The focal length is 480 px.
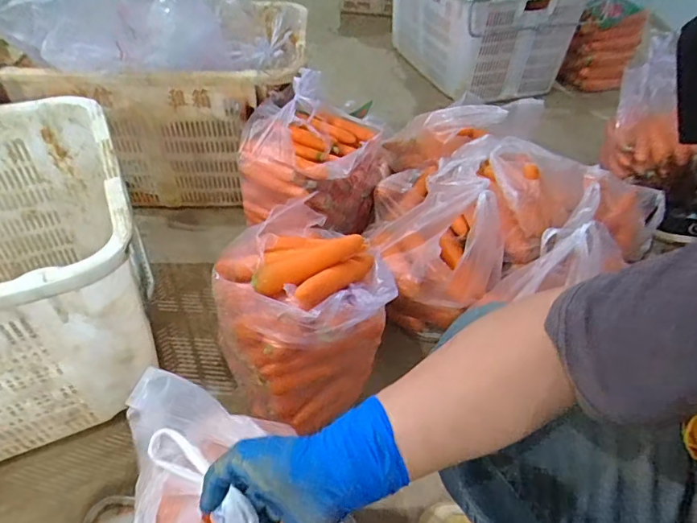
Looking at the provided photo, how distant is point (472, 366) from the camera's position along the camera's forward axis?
0.354m

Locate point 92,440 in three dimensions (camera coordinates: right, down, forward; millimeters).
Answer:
(-404, 283, 758)

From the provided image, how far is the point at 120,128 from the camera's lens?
3.339ft

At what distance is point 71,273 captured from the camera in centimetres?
53.0

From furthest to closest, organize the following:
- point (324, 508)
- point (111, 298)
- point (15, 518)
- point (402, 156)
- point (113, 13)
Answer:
point (402, 156)
point (113, 13)
point (15, 518)
point (111, 298)
point (324, 508)

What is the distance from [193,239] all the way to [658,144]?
1100mm

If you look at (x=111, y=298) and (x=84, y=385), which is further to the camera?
(x=84, y=385)

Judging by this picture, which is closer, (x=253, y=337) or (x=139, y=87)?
(x=253, y=337)

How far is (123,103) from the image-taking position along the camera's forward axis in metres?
0.964

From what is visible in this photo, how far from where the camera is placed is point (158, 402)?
44.3cm

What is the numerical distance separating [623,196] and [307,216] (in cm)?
68.4

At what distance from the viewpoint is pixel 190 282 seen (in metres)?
1.017

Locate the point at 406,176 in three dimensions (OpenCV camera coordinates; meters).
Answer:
(0.126, -0.186, 1.052)

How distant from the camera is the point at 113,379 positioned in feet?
2.331

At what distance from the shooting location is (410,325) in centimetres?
92.4

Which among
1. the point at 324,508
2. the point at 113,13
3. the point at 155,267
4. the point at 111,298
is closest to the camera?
the point at 324,508

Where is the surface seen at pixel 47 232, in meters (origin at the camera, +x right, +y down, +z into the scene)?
(-0.592, -0.056, 0.944)

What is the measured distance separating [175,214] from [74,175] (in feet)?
1.052

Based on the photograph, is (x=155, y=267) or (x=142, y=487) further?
(x=155, y=267)

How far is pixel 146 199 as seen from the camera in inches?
46.41

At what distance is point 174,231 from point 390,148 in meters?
0.549

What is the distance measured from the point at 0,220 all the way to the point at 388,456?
2.974 ft

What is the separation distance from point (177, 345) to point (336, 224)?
0.383 m
